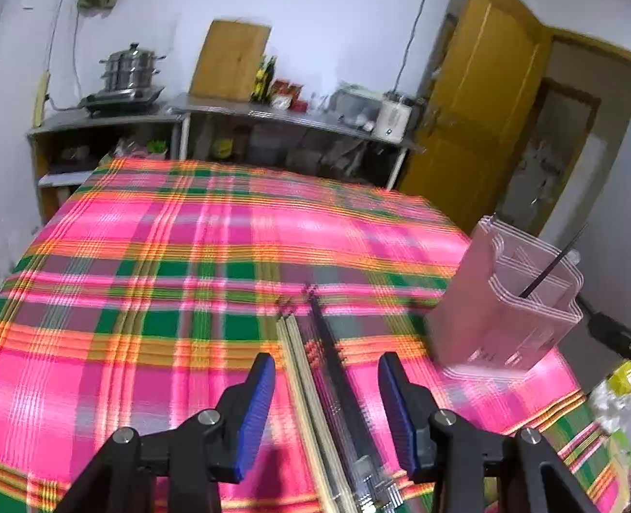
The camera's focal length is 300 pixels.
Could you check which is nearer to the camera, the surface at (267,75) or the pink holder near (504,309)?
the pink holder near (504,309)
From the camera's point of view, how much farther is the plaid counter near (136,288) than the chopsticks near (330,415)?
about 5.3 cm
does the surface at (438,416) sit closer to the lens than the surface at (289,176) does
yes
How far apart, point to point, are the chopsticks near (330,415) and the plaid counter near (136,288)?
about 22.1 cm
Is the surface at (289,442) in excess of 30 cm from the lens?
no
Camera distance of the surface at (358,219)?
about 51.3 cm
